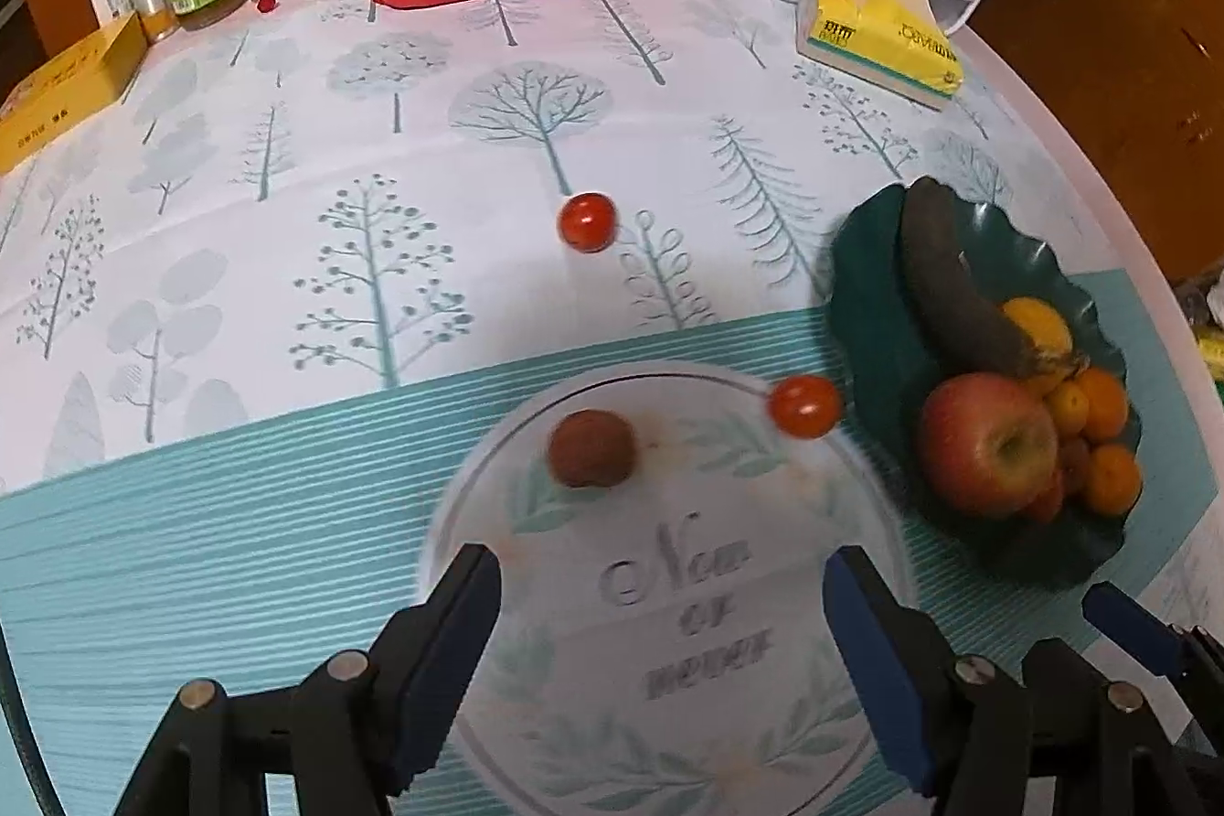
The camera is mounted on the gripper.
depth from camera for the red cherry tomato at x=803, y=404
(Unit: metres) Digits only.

0.22

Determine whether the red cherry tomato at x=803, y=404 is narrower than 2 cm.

Nope

